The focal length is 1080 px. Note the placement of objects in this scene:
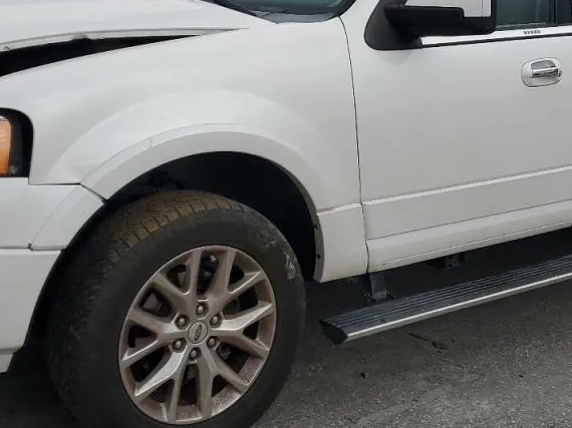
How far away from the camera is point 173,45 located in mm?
3406

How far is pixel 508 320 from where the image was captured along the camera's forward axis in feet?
15.9

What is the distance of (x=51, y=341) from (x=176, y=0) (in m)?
1.31

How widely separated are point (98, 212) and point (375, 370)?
1428 mm

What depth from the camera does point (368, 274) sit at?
3.99 meters

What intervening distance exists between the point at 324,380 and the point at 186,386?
0.79 m

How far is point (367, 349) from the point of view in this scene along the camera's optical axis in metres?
4.50

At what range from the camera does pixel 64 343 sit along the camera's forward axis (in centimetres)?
325

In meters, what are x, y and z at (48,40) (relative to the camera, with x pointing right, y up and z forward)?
(-0.72, 0.52, 3.24)

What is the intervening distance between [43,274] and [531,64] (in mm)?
2084

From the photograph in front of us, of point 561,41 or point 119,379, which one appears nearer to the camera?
point 119,379

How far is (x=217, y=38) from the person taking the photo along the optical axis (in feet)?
11.4

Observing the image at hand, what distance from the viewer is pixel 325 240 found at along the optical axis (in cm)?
378

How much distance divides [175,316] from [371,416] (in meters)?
0.89

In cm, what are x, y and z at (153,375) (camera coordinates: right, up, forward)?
(-41, -50, 340)

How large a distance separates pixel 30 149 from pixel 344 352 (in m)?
1.83

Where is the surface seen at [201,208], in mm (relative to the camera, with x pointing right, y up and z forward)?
(-265, 17, 3383)

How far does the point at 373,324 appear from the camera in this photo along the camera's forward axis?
3729 millimetres

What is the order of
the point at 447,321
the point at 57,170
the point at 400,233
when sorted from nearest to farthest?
the point at 57,170
the point at 400,233
the point at 447,321

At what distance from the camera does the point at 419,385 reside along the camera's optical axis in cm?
414

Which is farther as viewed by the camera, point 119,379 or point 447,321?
point 447,321

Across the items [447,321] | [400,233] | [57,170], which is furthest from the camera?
[447,321]

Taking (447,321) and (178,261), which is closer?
(178,261)
